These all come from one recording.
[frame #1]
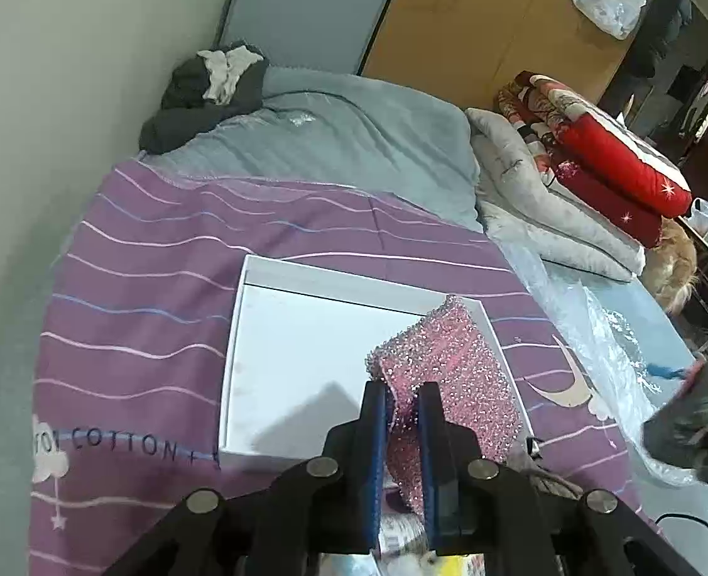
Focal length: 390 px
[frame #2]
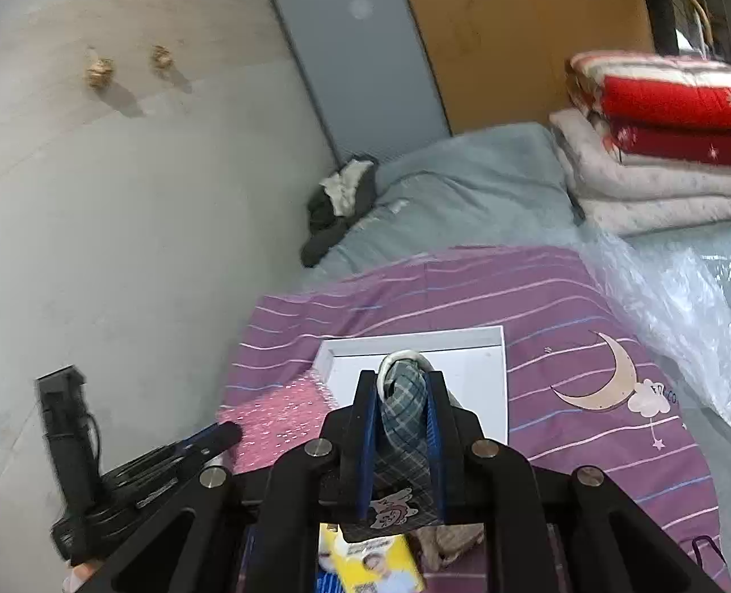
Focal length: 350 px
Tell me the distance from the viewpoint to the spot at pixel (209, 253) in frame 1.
about 0.347 m
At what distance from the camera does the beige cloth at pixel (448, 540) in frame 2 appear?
about 0.229 m
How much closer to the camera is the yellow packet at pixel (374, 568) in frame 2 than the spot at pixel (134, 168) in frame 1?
0.140 m
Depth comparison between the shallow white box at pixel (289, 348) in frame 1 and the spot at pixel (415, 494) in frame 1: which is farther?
the shallow white box at pixel (289, 348) in frame 1
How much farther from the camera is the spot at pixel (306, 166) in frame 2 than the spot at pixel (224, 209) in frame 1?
0.684 m
